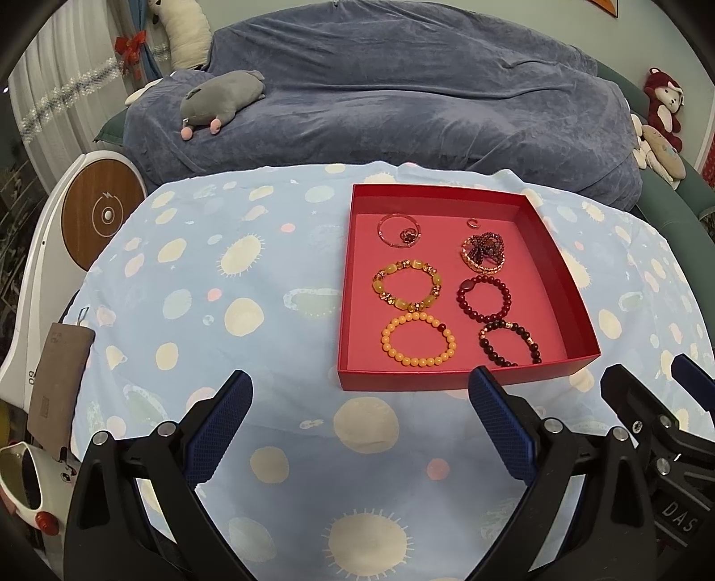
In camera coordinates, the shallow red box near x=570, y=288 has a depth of 22.7 cm.
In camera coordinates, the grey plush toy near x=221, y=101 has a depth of 74.1 cm.
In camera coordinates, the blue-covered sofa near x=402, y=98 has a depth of 81.9 cm.
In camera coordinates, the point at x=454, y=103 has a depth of 82.4 cm.
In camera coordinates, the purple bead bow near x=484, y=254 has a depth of 30.7 cm.
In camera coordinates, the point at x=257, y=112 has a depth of 82.2 cm.
